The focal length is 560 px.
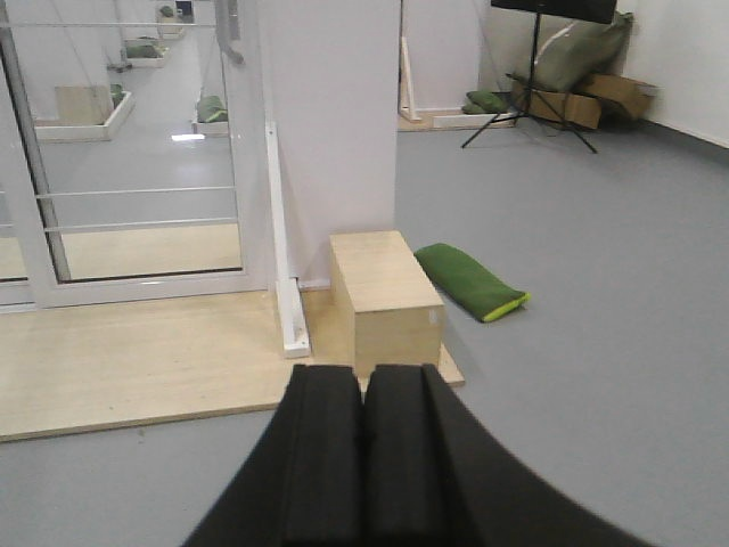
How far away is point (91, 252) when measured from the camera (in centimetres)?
185.6

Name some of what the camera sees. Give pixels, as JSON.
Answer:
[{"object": "tripod", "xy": [530, 84]}]

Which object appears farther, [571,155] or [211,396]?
[571,155]

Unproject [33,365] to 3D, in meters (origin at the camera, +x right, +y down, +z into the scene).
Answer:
(-0.917, 0.305, 1.578)

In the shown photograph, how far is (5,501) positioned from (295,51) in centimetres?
134.8

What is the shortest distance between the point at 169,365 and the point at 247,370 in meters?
0.224

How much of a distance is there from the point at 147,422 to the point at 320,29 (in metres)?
1.183

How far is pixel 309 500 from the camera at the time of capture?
0.288ft

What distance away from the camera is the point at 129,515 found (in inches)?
44.77

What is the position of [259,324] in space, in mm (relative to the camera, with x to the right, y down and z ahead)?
(-331, 215, 1763)

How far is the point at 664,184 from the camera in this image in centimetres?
303.0

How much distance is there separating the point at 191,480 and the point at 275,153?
3.150 feet

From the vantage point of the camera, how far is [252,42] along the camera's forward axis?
5.471ft

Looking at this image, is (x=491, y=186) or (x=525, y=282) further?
(x=491, y=186)

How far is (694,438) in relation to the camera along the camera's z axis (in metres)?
1.333

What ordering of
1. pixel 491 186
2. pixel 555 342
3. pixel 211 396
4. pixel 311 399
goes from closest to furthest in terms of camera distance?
pixel 311 399 < pixel 211 396 < pixel 555 342 < pixel 491 186

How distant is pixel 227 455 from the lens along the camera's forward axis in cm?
128.2

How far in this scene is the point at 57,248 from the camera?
182.3cm
